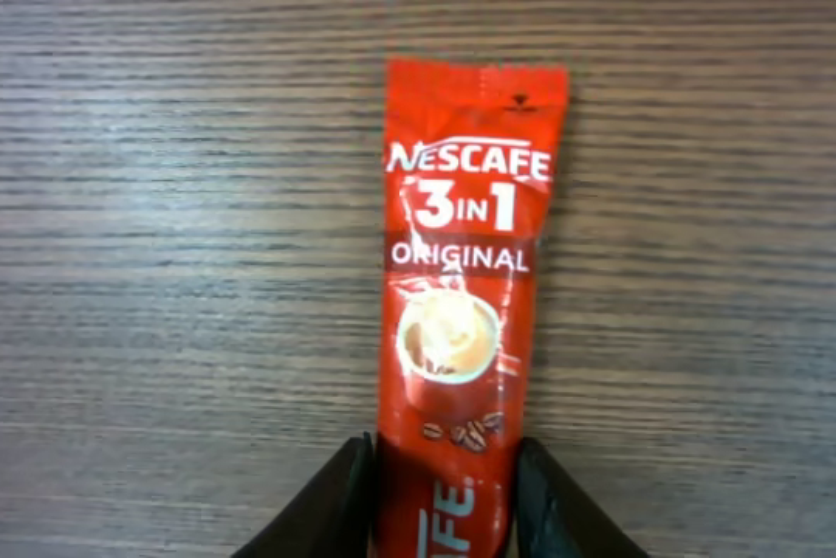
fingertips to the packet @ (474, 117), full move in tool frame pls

0.5cm to the right, then 6.0cm up, then 2.0cm forward

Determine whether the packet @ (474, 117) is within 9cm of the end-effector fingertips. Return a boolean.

true

